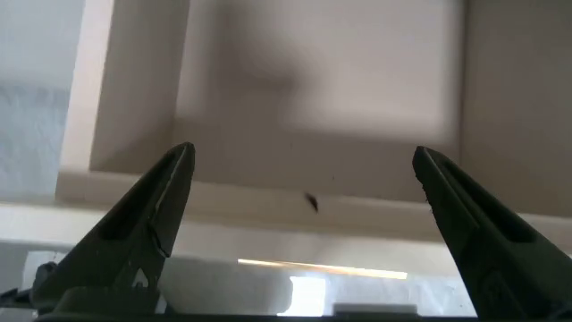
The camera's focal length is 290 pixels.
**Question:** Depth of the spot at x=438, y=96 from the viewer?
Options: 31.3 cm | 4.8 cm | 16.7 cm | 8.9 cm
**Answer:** 31.3 cm

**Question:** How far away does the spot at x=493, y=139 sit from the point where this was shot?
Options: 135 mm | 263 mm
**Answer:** 263 mm

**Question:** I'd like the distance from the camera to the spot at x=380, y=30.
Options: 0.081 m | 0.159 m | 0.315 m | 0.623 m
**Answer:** 0.315 m

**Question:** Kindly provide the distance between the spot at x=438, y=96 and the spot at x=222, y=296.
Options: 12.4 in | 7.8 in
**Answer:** 12.4 in

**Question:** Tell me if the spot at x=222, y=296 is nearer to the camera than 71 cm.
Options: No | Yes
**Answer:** Yes

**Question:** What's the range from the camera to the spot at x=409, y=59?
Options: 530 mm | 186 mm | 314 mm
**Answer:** 314 mm

